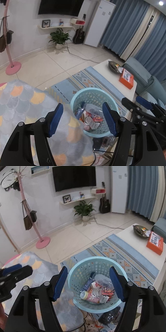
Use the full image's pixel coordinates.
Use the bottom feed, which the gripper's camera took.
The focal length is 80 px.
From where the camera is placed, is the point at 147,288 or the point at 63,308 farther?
the point at 63,308

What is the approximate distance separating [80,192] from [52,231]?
1.20 meters

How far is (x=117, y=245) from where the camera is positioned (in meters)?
0.77

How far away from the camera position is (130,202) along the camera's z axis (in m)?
1.87

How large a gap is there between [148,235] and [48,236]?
1945 mm

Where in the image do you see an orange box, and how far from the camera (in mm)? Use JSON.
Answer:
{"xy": [154, 242], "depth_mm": 627}

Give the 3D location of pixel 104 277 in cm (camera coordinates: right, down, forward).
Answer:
(11.5, 15.8, 40.5)

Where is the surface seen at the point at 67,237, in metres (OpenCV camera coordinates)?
(-0.327, -0.242, 1.610)

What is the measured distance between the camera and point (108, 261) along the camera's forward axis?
14.93 inches

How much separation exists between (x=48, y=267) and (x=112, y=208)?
2.49m

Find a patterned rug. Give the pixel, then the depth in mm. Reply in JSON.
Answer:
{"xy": [116, 251], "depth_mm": 718}

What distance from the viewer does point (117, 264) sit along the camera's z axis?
0.35m

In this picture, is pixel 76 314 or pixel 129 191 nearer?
pixel 76 314

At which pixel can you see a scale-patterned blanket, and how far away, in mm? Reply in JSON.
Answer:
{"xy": [40, 272], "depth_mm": 276}

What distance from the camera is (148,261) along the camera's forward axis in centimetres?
57.1

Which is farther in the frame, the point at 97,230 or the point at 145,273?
the point at 97,230

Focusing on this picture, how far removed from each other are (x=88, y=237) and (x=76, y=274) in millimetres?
1198

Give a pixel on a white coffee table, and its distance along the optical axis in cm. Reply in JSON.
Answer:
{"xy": [129, 237], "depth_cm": 82.5}

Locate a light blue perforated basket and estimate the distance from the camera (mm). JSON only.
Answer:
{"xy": [76, 272], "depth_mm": 380}

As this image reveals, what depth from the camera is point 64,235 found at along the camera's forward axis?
1.67m

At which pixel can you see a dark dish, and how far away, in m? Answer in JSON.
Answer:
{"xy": [139, 229], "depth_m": 0.820}

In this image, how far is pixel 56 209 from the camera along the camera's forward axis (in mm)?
1541

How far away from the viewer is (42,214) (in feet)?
4.65
